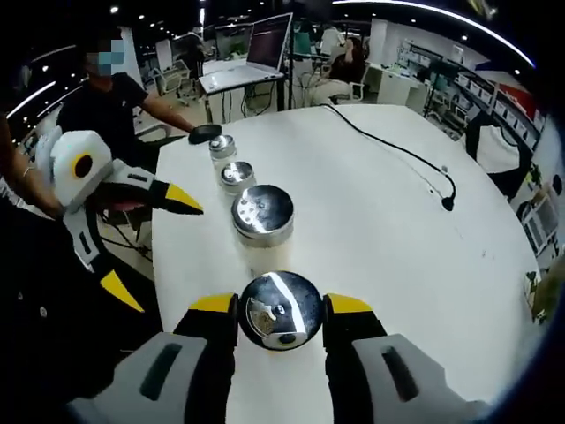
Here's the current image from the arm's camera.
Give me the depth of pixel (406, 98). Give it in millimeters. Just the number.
2255
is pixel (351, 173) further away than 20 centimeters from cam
Yes.
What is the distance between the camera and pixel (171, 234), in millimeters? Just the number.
277
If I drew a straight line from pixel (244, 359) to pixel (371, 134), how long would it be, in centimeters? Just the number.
60.7
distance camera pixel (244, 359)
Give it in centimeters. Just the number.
16.7
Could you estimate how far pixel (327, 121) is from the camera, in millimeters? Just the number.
519
